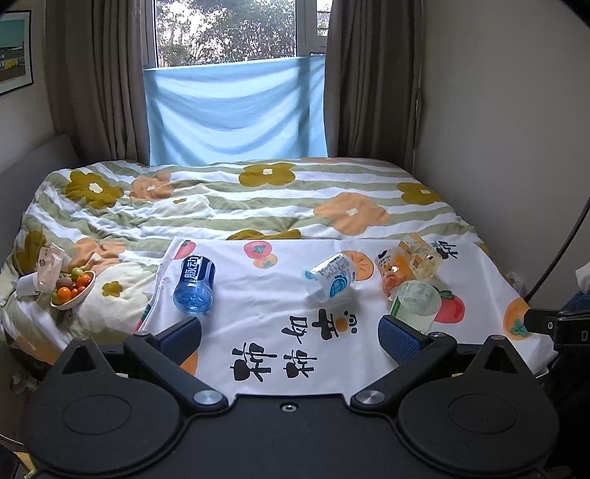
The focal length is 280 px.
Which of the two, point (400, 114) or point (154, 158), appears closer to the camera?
point (400, 114)

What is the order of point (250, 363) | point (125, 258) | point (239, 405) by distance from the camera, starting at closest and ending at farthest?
point (239, 405) < point (250, 363) < point (125, 258)

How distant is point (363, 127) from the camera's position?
57.34 inches

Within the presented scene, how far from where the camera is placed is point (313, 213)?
1.02 m

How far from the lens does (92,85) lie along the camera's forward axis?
40.17 inches

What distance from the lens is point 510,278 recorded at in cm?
80.6

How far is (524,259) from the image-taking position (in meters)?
0.75

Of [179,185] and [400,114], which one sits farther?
[400,114]

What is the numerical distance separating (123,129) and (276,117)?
3.127 ft

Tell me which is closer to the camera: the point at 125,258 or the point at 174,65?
the point at 125,258

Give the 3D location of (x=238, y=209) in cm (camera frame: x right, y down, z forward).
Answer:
(-20.0, -18.3, 105.4)

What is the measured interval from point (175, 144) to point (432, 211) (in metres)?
1.52

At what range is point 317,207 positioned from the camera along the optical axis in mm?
1048

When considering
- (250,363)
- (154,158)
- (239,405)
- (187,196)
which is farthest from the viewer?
(154,158)

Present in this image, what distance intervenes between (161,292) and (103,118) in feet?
4.70

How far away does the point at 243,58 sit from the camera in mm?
1297

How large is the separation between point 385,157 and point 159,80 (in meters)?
1.48

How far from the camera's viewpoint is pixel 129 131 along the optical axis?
133.2cm

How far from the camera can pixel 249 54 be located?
4.227 feet

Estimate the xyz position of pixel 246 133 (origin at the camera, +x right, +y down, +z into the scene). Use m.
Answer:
(-0.267, -0.757, 1.562)

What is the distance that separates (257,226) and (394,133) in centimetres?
109.9

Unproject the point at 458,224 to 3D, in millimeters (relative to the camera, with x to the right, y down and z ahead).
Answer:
(618, -116, 865)

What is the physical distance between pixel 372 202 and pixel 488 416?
110.6 centimetres
